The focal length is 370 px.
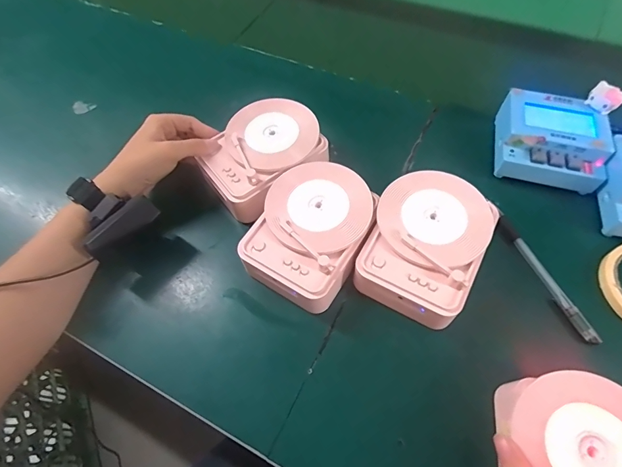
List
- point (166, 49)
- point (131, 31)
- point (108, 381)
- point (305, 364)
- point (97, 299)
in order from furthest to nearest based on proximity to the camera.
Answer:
point (108, 381)
point (166, 49)
point (131, 31)
point (97, 299)
point (305, 364)

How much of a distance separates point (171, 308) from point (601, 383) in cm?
36.1

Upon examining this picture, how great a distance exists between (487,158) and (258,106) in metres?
0.268

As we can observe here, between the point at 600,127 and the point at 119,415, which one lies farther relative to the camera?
the point at 119,415

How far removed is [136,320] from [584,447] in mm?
372

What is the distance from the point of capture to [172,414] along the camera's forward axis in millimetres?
1033

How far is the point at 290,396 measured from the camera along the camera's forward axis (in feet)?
1.045

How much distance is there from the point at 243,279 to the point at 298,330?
0.076 meters

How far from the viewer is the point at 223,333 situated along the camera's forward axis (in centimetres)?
35.2

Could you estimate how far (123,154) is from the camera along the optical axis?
1.204ft

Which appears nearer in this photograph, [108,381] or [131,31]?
[131,31]

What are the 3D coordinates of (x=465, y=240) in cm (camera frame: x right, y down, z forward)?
(13.8, 0.6, 32.7)

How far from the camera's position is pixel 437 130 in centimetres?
44.2

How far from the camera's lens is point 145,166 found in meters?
0.361

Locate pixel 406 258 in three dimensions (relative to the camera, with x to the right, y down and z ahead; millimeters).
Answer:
(84, 22, 324)

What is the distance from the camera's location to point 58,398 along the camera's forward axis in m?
0.936

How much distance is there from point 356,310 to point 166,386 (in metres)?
0.186

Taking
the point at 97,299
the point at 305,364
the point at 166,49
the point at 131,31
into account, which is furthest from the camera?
the point at 166,49

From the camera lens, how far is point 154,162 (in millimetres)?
362

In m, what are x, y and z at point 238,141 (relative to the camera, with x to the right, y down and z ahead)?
(-0.077, -0.097, 0.390)

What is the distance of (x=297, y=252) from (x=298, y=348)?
0.088 meters

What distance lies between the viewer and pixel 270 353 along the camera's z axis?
340 mm

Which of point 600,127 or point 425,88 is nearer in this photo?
point 600,127
